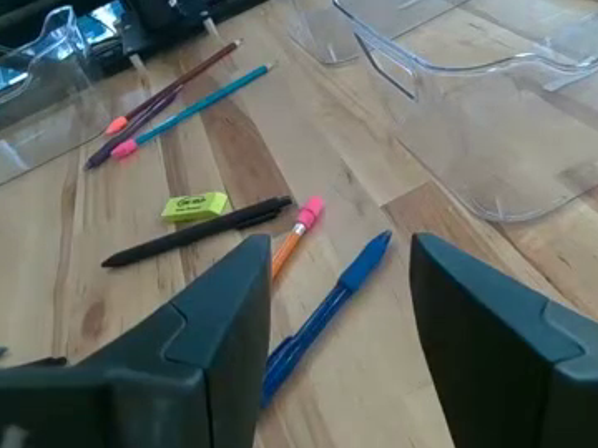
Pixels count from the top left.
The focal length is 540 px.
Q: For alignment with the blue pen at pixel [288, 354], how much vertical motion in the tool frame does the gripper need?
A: Down: 12.9 centimeters
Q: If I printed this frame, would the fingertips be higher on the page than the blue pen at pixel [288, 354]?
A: Yes
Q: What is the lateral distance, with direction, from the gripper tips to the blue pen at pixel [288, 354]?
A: Left: 1.5 centimeters
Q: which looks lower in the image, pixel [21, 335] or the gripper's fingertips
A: Pixel [21, 335]
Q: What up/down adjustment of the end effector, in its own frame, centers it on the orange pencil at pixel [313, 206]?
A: Down: 9.4 centimeters
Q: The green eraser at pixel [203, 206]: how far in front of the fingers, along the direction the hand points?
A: 26.3 centimeters
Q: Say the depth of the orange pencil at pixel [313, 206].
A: 35.2 centimeters
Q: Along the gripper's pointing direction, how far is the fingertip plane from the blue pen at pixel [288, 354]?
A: 12.3 centimeters
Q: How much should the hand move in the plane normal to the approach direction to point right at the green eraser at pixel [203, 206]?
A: Left: 7.9 centimeters, then down: 11.3 centimeters
